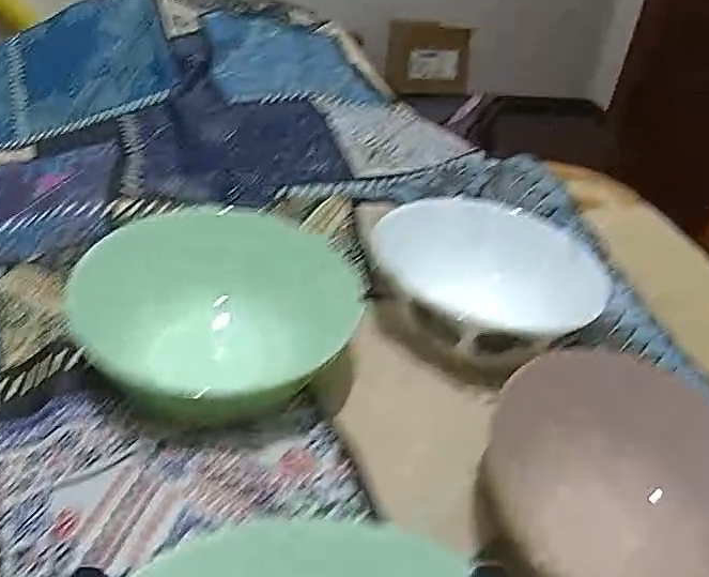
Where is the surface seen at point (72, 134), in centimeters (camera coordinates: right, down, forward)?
(-29.9, -17.8, 65.7)

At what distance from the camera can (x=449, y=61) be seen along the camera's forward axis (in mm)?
1593

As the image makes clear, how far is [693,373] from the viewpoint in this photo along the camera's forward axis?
38.7 centimetres

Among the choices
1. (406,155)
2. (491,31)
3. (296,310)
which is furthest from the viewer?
(491,31)

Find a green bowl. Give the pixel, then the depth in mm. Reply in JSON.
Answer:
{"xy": [213, 310], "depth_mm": 367}

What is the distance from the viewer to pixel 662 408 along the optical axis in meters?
0.314

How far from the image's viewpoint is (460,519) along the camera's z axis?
275 mm

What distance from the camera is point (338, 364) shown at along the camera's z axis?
352 millimetres

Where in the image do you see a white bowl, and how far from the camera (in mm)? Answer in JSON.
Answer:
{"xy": [491, 278], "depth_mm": 437}

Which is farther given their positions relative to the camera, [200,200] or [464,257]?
[200,200]

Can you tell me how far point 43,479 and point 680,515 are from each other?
0.315 m

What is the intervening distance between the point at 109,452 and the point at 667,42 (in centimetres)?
230.4

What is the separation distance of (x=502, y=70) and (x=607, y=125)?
519 millimetres

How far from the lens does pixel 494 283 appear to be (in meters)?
0.436

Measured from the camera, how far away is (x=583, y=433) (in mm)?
315

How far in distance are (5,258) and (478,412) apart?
1.079ft

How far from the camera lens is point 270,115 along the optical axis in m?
0.624

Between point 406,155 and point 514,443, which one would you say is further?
point 406,155

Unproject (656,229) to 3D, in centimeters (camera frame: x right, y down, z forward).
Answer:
(23.7, -5.4, 48.1)
